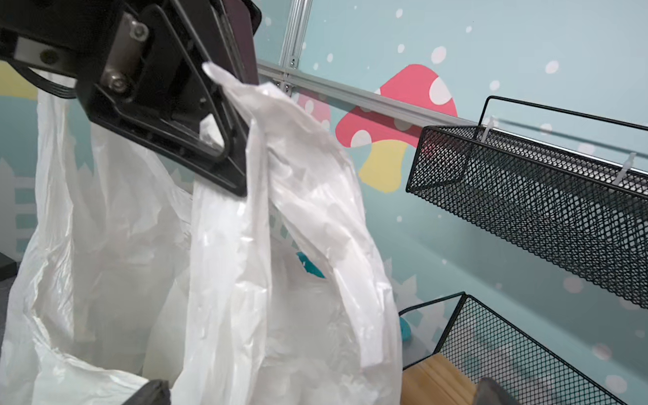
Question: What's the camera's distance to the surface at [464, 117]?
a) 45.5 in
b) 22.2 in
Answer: b

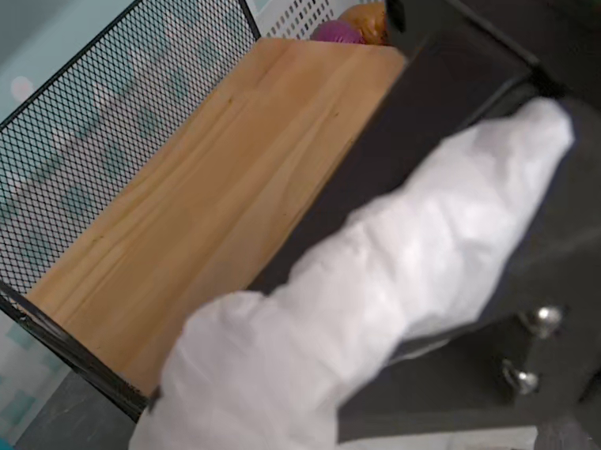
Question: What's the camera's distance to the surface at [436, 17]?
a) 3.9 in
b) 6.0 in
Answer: a

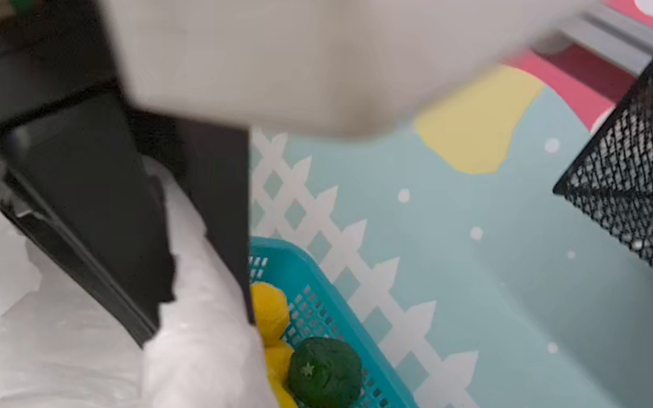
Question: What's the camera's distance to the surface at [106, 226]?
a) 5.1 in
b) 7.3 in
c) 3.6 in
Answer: c

